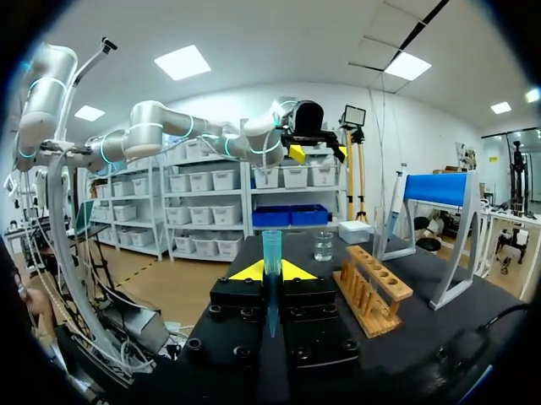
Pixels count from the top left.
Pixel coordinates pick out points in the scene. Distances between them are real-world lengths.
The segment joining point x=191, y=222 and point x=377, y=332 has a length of 2.38m.
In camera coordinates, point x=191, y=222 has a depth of 2.19m.
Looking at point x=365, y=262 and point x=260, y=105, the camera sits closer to point x=365, y=262.
